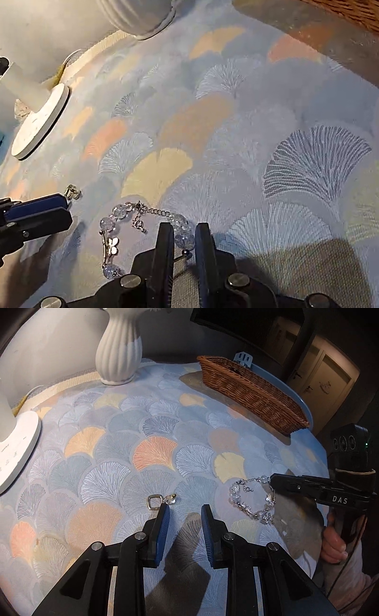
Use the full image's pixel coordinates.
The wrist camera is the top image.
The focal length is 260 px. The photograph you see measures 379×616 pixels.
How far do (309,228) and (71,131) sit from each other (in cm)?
29.3

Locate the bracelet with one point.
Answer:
(116,217)

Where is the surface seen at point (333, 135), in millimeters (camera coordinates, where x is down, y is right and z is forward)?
(-10, 74, 119)

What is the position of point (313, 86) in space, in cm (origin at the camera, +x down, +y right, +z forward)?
(-4.2, 7.6, 14.3)

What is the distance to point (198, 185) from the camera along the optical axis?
149mm

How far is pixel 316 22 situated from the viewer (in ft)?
0.577

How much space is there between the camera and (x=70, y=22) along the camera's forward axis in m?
0.425

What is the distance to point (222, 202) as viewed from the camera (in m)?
0.134

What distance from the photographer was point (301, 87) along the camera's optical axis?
0.148m

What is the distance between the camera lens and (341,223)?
0.094 meters

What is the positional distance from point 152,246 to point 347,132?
122mm

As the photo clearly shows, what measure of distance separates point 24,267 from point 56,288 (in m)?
0.074

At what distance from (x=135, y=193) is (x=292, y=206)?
0.106 metres

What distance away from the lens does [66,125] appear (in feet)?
1.085

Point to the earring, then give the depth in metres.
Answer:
(73, 193), 0.221 metres

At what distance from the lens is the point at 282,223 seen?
11.0 centimetres

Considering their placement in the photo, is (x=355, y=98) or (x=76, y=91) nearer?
(x=355, y=98)

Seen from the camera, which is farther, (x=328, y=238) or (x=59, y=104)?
(x=59, y=104)
